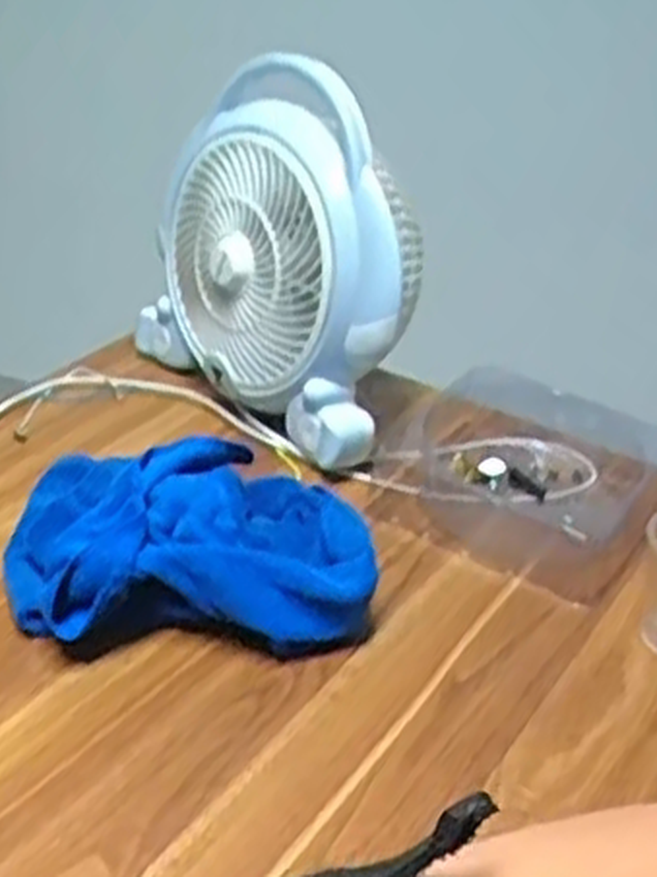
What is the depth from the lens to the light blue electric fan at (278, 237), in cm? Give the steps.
Edge pixels: (334, 68), (233, 405)
Physical size across the line of sight ≈ 26.4 cm
Apparent size = sqrt((334 - 233)^2 + (405 - 68)^2) = 352 px
Focal length ≈ 1110 px
Distance = focal length * physical size / apparent size = 1110 * 26.4 / 352 = 83.2 cm
